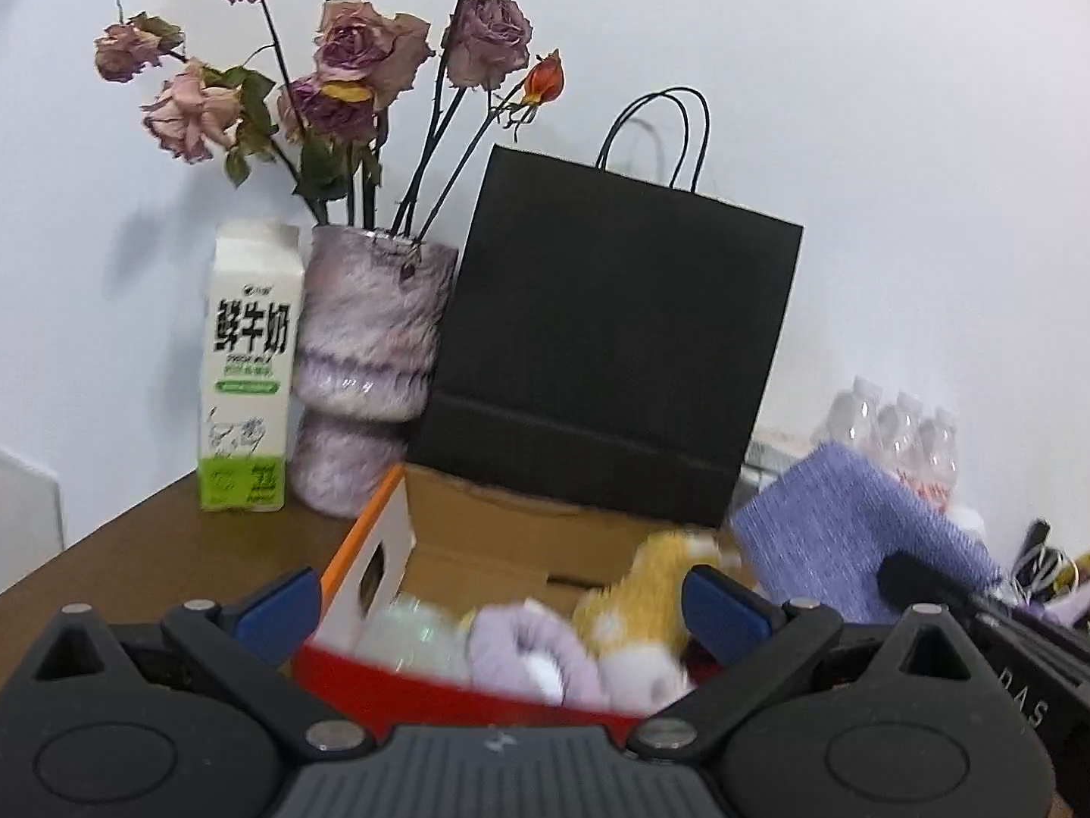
Could you tell me how far apart the milk carton at (248, 373) and the yellow plush toy at (646, 584) really are in mm? Reply in plain English.
Somewhere around 318 millimetres.
Which object has the greater depth, the yellow plush toy or the red cardboard box? Reply in plain English.
Looks like the yellow plush toy.
Quick check: width of the black paper bag in mm? Reply in plain English.
It measures about 249 millimetres.
Looking at this photo, what's the depth of the milk carton in mm? Reply in plain English.
399 millimetres or so.
